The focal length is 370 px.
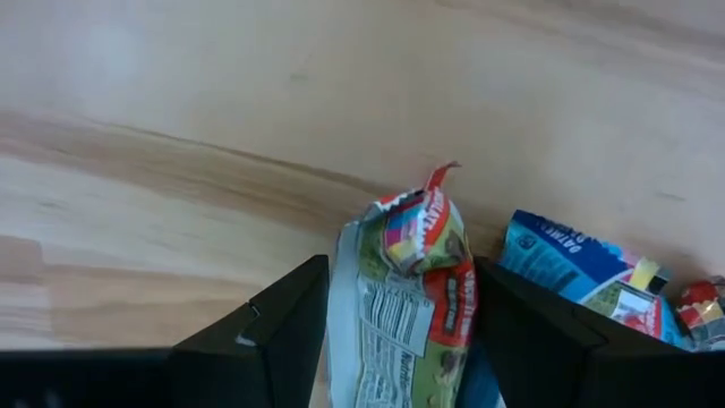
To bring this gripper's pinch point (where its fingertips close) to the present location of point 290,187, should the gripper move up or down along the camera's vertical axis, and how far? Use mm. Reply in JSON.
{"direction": "up", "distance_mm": 25}

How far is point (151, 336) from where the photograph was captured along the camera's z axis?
0.134m

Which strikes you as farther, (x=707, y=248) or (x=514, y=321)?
(x=707, y=248)

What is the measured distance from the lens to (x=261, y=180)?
10.7 centimetres

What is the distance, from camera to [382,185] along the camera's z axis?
0.353ft

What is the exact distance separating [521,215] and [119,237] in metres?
0.124

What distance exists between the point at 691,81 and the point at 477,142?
0.188 feet

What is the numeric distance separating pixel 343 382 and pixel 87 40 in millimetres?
113

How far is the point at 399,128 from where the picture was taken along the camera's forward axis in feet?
0.330

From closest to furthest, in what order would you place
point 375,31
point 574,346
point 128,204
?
point 574,346, point 375,31, point 128,204

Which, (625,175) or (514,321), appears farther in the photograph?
(625,175)

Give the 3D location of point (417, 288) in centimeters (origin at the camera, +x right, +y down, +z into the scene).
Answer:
(1.2, 2.0, 8.8)

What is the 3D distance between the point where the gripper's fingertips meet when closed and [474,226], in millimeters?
27

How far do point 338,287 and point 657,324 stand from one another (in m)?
0.087

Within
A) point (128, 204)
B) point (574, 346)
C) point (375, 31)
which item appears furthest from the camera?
point (128, 204)

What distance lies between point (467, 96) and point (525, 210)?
1.56 inches

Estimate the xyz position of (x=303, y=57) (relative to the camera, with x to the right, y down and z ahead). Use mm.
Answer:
(-16, -38, 93)

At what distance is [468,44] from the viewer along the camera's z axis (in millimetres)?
92

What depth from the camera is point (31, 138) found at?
102 millimetres

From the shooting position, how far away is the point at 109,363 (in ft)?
0.114

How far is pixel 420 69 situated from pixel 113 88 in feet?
0.266

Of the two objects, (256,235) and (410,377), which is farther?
(256,235)

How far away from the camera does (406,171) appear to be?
0.106 meters

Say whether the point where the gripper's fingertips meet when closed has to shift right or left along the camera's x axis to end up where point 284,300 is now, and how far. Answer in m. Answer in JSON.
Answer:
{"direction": "left", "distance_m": 0.027}

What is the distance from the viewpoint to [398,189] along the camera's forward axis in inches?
4.25

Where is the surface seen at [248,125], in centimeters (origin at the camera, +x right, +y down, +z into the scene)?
(-3.2, -2.2, 10.0)

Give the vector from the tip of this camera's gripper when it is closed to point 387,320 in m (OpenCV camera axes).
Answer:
(-0.004, 0.009, -0.017)
